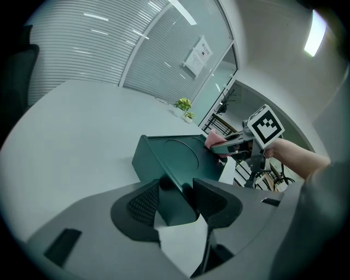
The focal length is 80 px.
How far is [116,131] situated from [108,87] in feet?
1.69

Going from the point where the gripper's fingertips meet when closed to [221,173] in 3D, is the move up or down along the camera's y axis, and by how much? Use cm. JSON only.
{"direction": "down", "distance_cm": 2.7}

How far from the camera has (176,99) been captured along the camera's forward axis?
103.8 centimetres

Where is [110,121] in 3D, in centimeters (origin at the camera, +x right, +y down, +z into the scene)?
(-19.7, -5.5, 21.2)

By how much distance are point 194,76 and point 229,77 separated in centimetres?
127.3

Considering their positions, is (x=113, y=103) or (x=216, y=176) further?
(x=113, y=103)

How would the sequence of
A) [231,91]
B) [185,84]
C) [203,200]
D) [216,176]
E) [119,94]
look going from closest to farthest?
[203,200] → [216,176] → [119,94] → [185,84] → [231,91]

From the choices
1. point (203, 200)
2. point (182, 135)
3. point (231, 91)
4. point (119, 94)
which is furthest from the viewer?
point (231, 91)

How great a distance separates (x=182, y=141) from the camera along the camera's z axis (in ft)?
0.63

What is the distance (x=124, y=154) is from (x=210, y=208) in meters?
0.18

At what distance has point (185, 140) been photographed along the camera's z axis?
0.683ft

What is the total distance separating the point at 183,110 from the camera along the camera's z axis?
1.903 ft

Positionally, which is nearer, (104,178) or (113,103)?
(104,178)

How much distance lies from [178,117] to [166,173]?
0.56 meters

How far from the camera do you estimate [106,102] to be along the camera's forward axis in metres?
0.27

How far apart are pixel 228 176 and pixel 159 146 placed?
332 mm

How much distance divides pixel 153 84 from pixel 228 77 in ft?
5.96

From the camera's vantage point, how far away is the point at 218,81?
1.36m

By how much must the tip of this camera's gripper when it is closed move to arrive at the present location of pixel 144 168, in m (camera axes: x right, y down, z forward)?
(-0.055, -0.008, 0.011)

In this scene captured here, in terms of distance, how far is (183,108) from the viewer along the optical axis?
56.9 centimetres

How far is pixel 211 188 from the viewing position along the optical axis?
0.06 meters

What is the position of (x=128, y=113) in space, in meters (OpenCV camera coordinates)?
(-0.190, -0.106, 0.300)

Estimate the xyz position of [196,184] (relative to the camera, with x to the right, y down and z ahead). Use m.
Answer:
(0.024, 0.049, 0.081)

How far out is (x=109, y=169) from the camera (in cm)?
12.0

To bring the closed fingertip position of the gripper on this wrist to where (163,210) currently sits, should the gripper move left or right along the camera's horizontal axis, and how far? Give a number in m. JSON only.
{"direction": "left", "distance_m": 0.026}

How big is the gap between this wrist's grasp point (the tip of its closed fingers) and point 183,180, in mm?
7

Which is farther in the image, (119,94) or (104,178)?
(119,94)
